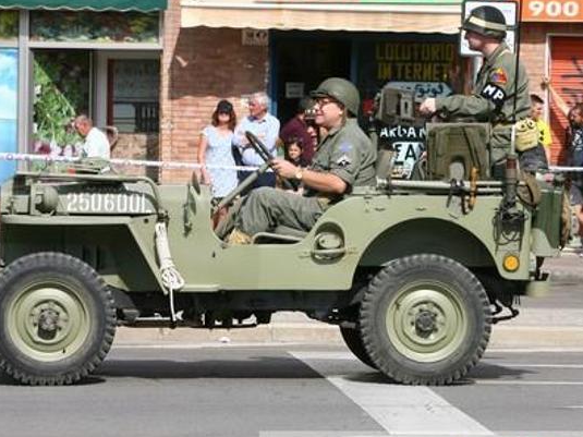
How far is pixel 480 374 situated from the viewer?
11.6m

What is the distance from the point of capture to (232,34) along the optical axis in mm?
22501

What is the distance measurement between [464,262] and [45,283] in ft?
8.23

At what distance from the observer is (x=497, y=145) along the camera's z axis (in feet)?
35.6

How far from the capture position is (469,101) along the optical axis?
10.8 metres

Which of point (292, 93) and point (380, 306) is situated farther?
point (292, 93)

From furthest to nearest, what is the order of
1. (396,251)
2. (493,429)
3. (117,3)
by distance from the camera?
(117,3) → (396,251) → (493,429)

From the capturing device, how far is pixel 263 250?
1046 cm

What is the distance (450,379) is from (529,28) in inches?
464

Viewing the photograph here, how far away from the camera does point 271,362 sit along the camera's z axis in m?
12.2

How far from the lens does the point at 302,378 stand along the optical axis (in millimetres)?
11177

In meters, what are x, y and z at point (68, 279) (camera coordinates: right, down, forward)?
(-1.26, 0.34, 10.27)

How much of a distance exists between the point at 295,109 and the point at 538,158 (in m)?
10.8

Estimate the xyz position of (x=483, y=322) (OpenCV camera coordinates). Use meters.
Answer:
(1.12, 0.61, 10.62)

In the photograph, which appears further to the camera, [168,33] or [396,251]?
[168,33]

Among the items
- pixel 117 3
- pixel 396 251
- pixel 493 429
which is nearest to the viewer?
pixel 493 429

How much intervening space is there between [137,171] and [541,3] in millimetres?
5372

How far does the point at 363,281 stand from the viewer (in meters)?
10.9

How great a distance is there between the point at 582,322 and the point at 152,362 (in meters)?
3.88

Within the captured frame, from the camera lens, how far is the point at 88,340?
33.8 ft

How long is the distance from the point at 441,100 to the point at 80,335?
8.26 ft

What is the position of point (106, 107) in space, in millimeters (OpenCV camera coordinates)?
(-2373, -1424, 23343)

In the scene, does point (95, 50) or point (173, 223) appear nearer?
point (173, 223)
